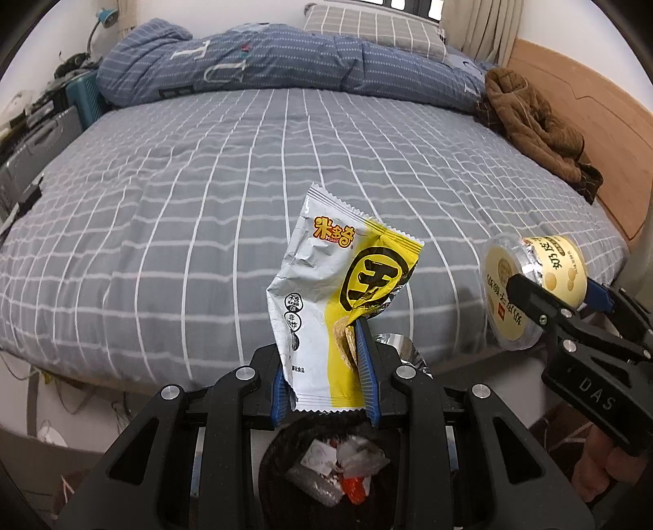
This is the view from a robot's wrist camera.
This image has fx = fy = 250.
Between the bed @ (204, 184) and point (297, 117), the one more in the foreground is the bed @ (204, 184).
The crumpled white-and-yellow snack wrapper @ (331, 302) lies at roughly 124 millimeters from the camera.
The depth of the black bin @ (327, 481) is 406 millimeters.
